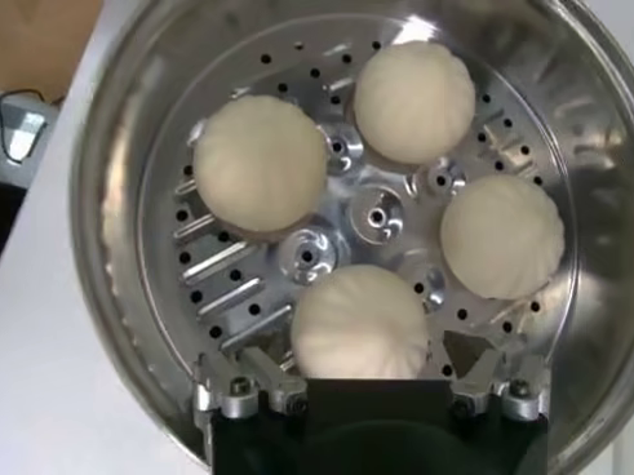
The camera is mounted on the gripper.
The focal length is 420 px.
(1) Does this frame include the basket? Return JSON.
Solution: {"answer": true}
